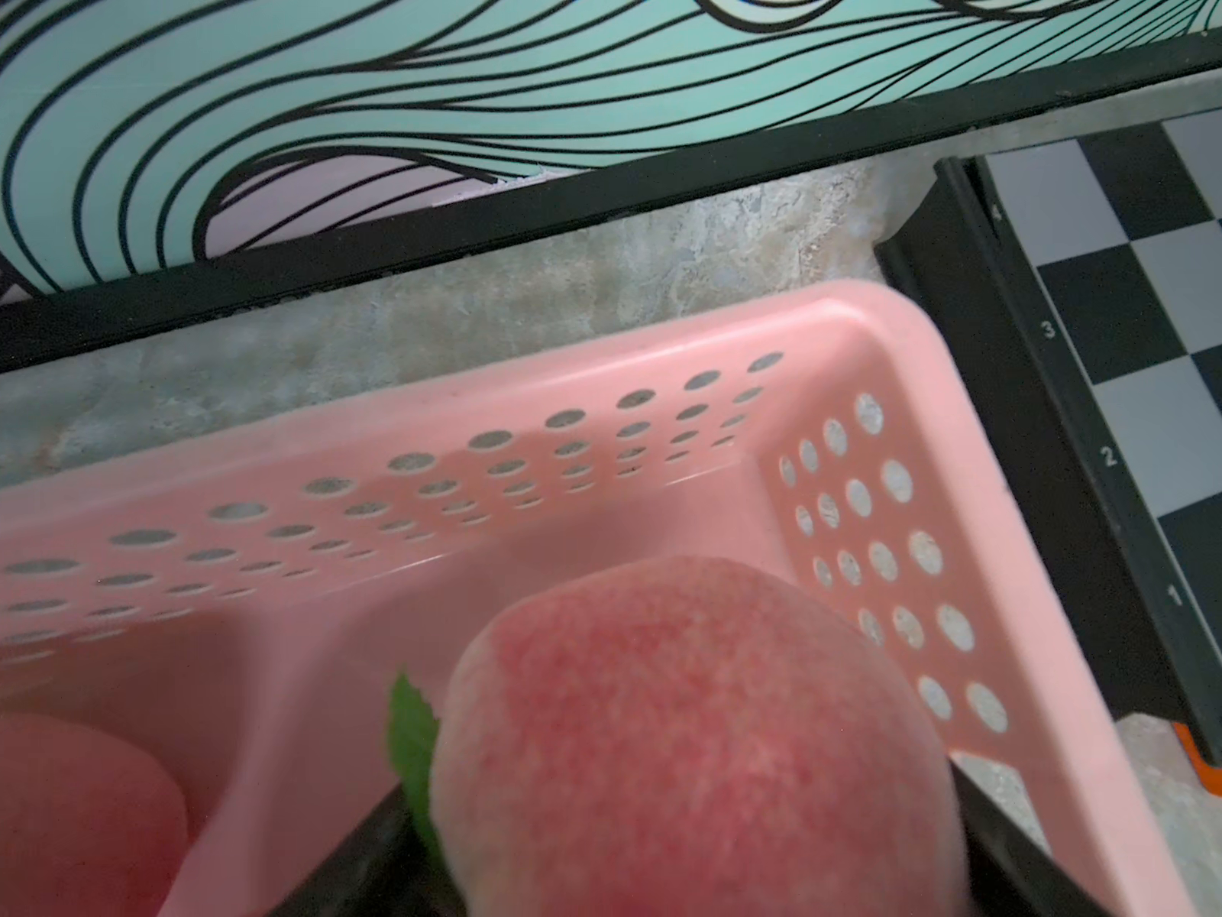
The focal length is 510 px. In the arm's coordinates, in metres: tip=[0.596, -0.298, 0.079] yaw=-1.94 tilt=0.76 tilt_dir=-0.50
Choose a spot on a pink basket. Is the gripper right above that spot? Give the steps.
Pink basket: pixel (772, 434)
Where the gripper would land: (653, 703)
Error right in the image ~ 0.034 m
Error up in the image ~ 0.075 m
Image right, in the arm's axes = (cos(yaw), sin(yaw)) = (cos(-1.94), sin(-1.94)) = (-0.361, -0.933)
Image up, in the arm's axes = (-sin(yaw), cos(yaw)) = (0.933, -0.361)
Move = error right * image right + error up * image up = 0.034 * (-0.361, -0.933) + 0.075 * (0.933, -0.361) = (0.058, -0.059) m
Target = tip + move = (0.596, -0.298) + (0.058, -0.059) = (0.654, -0.357) m
Distance to move = sqrt(0.058**2 + (-0.059)**2) = 0.083 m
Lined up (within 0.02 m)? 0.083 >= 0.02, so no
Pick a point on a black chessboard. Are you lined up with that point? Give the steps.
Black chessboard: pixel (1210, 246)
Where the gripper would land: (653, 703)
Error right in the image ~ 0.186 m
Error up in the image ~ 0.137 m
Image right, in the arm's axes = (cos(yaw), sin(yaw)) = (cos(-1.94), sin(-1.94)) = (-0.361, -0.933)
Image up, in the arm's axes = (-sin(yaw), cos(yaw)) = (0.933, -0.361)
Move = error right * image right + error up * image up = 0.186 * (-0.361, -0.933) + 0.137 * (0.933, -0.361) = (0.061, -0.223) m
Target = tip + move = (0.596, -0.298) + (0.061, -0.223) = (0.657, -0.521) m
Distance to move = sqrt(0.061**2 + (-0.223)**2) = 0.231 m
Lined up (within 0.02 m)? 0.231 >= 0.02, so no
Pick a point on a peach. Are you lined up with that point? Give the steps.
Peach: pixel (100, 848)
Where the gripper would land: (653, 703)
Error right in the image ~ -0.116 m
Error up in the image ~ -0.019 m
Image right, in the arm's axes = (cos(yaw), sin(yaw)) = (cos(-1.94), sin(-1.94)) = (-0.361, -0.933)
Image up, in the arm's axes = (-sin(yaw), cos(yaw)) = (0.933, -0.361)
Move = error right * image right + error up * image up = -0.116 * (-0.361, -0.933) + (-0.019) * (0.933, -0.361) = (0.024, 0.115) m
Target = tip + move = (0.596, -0.298) + (0.024, 0.115) = (0.620, -0.183) m
Distance to move = sqrt(0.024**2 + 0.115**2) = 0.117 m
Lined up (within 0.02 m)? 0.117 >= 0.02, so no
